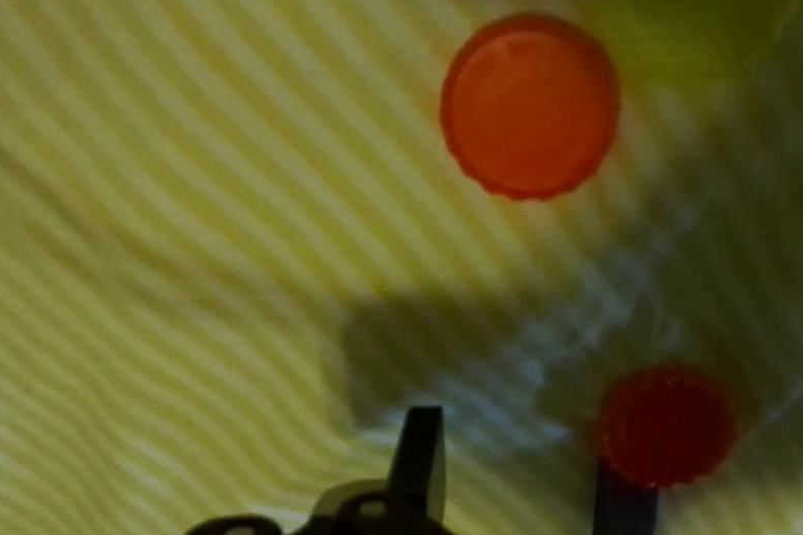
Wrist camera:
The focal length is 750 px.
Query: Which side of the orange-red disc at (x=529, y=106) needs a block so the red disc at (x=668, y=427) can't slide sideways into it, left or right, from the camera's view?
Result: Right
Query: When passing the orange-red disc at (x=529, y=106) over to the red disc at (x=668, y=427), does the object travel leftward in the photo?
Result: No
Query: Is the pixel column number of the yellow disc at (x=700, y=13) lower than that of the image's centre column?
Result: No
